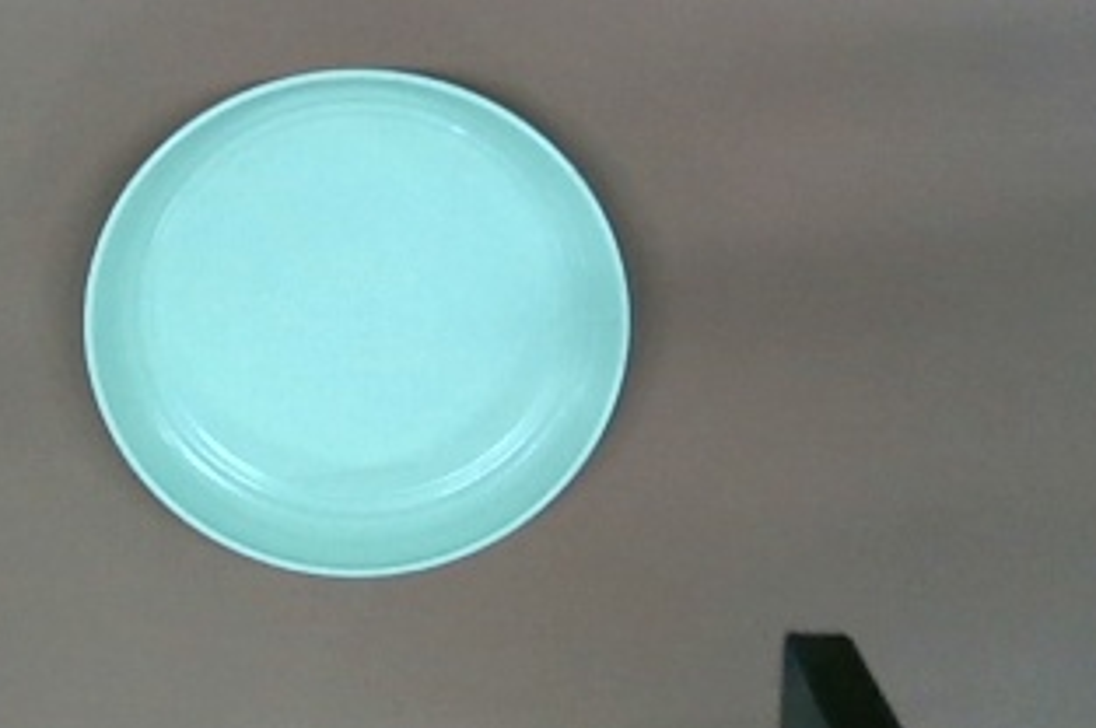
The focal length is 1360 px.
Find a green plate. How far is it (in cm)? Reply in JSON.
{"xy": [358, 323], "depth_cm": 51.5}
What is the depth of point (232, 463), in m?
0.521
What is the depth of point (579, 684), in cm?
56.4
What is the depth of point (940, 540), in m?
0.554
